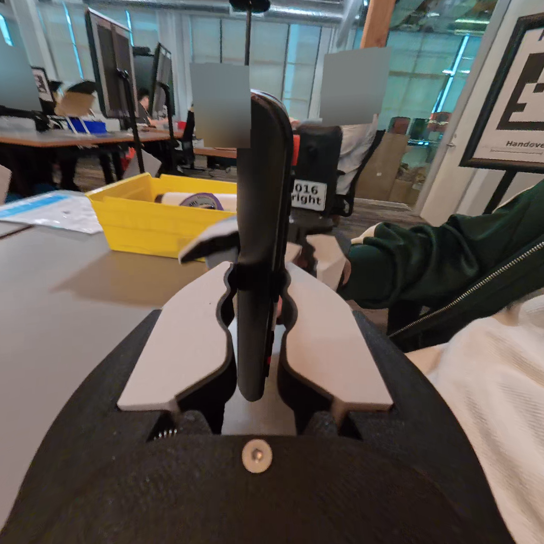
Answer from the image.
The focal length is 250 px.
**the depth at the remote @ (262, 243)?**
About 4.2 inches

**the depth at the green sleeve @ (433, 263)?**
About 13.8 inches

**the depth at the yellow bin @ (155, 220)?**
About 16.3 inches

